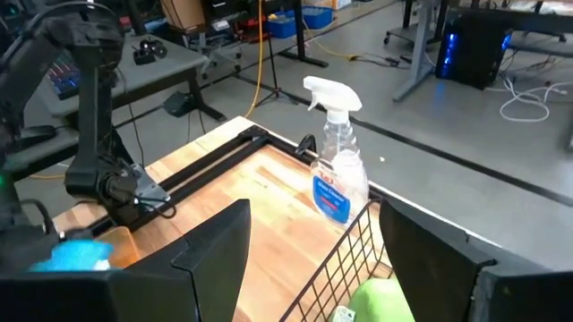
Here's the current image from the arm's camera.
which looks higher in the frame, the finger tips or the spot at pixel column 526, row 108 The spot at pixel column 526, row 108.
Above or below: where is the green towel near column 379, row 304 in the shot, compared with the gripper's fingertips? Below.
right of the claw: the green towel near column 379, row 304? Yes.
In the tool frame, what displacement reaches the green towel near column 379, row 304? Right: 85 mm / down: 201 mm / forward: 145 mm.
